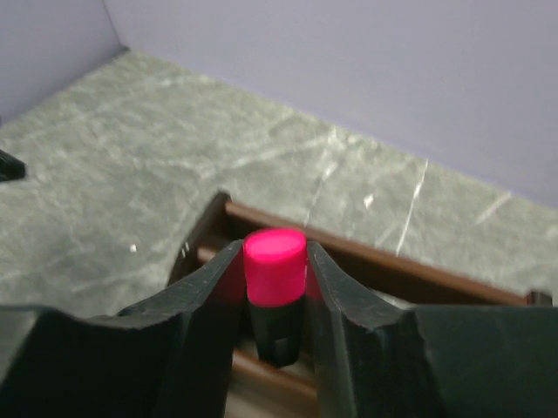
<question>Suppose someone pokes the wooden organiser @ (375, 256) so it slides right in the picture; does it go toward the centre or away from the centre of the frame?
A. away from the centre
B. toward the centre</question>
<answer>A. away from the centre</answer>
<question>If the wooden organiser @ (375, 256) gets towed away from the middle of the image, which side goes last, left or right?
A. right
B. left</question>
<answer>B. left</answer>
